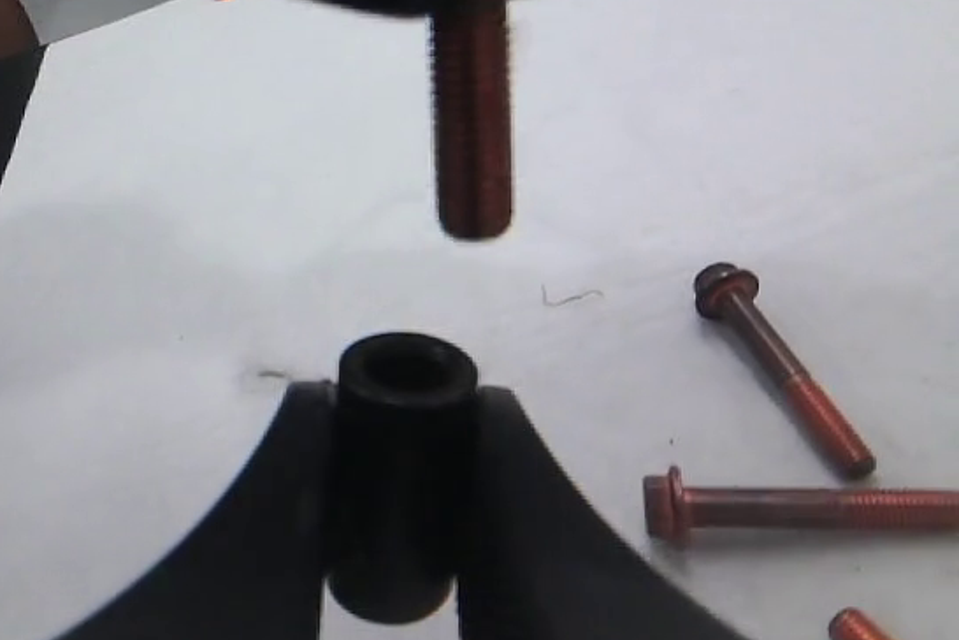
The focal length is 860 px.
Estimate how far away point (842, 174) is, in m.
0.304
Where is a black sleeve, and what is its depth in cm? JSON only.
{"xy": [397, 480], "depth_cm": 10.4}
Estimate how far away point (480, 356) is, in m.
0.285
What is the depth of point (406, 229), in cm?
34.7
